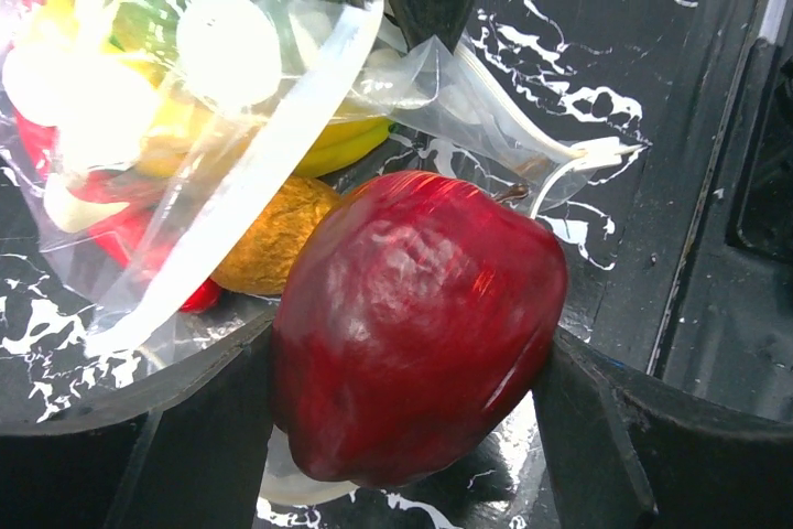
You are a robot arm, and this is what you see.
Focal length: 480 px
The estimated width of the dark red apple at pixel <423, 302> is 66 mm.
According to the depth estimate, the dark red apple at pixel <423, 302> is 102 mm from the camera.
